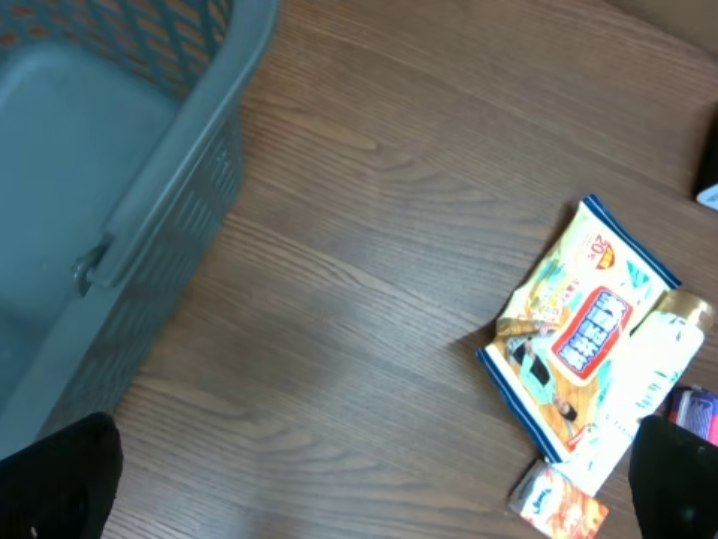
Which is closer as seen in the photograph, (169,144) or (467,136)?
(169,144)

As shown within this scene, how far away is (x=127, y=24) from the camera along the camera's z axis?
340mm

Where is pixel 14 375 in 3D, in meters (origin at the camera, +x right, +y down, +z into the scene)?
(-0.288, 0.088, 0.407)

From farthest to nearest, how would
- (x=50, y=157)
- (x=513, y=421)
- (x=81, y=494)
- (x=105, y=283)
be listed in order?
(x=513, y=421) → (x=50, y=157) → (x=105, y=283) → (x=81, y=494)

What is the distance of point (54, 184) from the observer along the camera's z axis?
42.4 cm

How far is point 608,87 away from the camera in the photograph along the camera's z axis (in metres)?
0.51

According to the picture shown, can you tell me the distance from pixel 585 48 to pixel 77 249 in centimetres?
53.9

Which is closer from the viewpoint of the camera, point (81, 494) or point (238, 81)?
point (81, 494)

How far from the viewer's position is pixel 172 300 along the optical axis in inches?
15.96

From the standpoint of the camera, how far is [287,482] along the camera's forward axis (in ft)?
1.47

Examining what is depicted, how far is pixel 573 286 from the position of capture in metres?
0.46

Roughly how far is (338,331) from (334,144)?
0.596 feet

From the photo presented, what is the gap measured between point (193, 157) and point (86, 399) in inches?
7.46

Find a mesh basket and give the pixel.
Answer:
(24, 196)

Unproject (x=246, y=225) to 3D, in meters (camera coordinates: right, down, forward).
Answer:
(-0.107, -0.042, 0.462)

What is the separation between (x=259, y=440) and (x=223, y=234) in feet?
0.64

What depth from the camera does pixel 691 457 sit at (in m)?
0.07

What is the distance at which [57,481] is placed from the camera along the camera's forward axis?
2.97 inches
